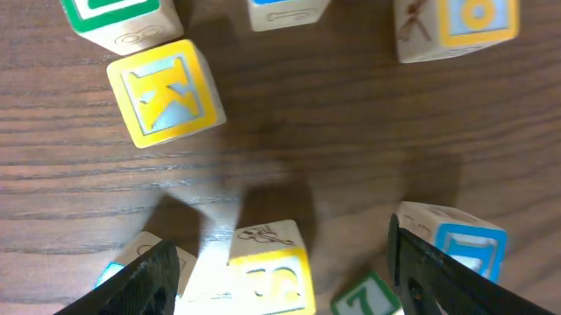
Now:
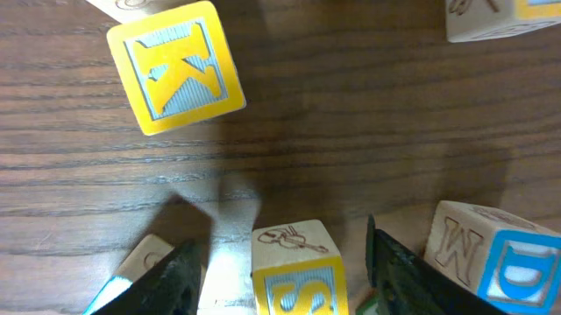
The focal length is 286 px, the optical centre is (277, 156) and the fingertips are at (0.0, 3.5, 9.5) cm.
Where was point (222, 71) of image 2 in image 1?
[199, 94]
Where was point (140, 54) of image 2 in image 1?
[133, 83]
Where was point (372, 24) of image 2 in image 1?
[332, 49]
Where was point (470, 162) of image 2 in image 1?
[427, 166]
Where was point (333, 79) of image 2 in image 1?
[300, 97]
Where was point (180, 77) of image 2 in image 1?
[165, 100]
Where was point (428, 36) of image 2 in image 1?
[382, 58]
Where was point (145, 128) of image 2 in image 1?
[137, 142]
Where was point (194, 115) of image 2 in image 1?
[177, 130]
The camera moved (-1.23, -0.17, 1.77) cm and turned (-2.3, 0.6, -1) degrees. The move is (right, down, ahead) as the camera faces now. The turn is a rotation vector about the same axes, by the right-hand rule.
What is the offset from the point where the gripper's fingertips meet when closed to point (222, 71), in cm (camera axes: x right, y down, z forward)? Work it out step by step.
In image 1: (199, 94)
Lens distortion: small
Without the rotation = (199, 94) rotated by (2.3, -0.6, 1) degrees = (196, 80)
Disparity in x = 196 - 222 = -26 px
Pixels from centre = 196 - 277 = -81 px
Depth = (focal length * move right - pixels from centre * move ahead) / disparity = (286 * (-1.23) - (-81) * 1.77) / (-26) = (-351.78 - (-143.37)) / (-26) = -208.41 / (-26) = 8.0 cm
Right of the camera = (x - centre x) * depth / focal length = (222 - 277) * 8.0 / 286 = -1.5 cm
Down from the camera = (y - centre y) * depth / focal length = (71 - 156) * 8.0 / 286 = -2.4 cm
From the fingertips = (right, down, depth) - fingertips = (-1.5, -2.4, 8.0) - (0.0, 3.5, 9.5) = (-1.5, -5.9, -1.5) cm
Would closing now pinch that exact spot? no
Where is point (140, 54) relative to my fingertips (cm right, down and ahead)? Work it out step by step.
In image 1: (133, 83)
Lens distortion: small
Without the rotation = (133, 83) rotated by (2.3, -0.6, 1) degrees = (129, 68)
Disparity in y = 68 - 54 = 14 px
Pixels from centre = 68 - 156 = -88 px
Depth = (focal length * move down - pixels from centre * move ahead) / disparity = (286 * (-0.17) - (-88) * 1.77) / 14 = (-48.62 - (-155.76)) / 14 = 107.14 / 14 = 7.7 cm
Right of the camera = (x - centre x) * depth / focal length = (140 - 277) * 7.7 / 286 = -3.7 cm
Down from the camera = (y - centre y) * depth / focal length = (54 - 156) * 7.7 / 286 = -2.7 cm
From the fingertips = (right, down, depth) - fingertips = (-3.7, -2.7, 7.7) - (0.0, 3.5, 9.5) = (-3.7, -6.2, -1.8) cm
Would closing now pinch that exact spot? no
